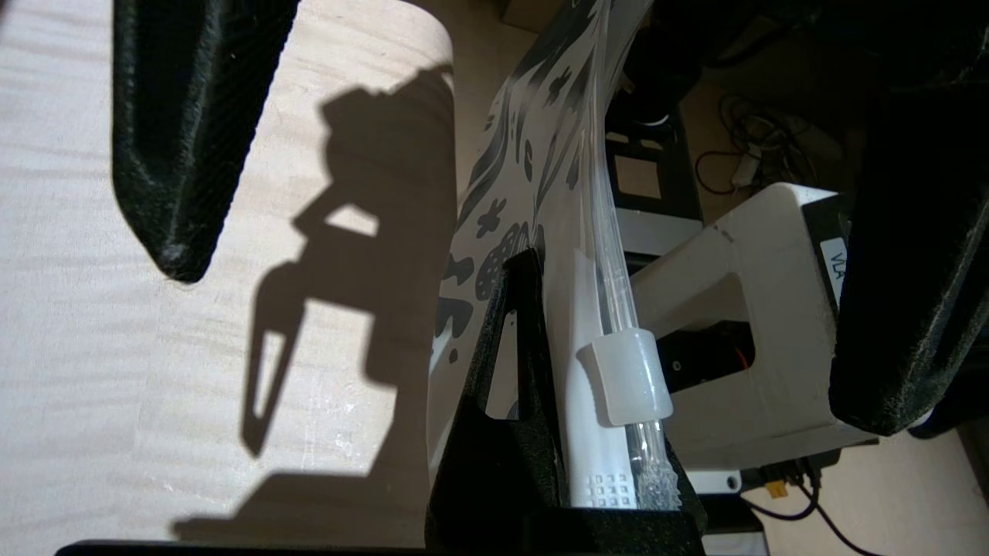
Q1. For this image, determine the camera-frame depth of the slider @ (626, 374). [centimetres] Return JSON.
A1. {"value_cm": 6.6}

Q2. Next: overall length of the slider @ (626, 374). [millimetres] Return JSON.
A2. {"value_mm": 12}

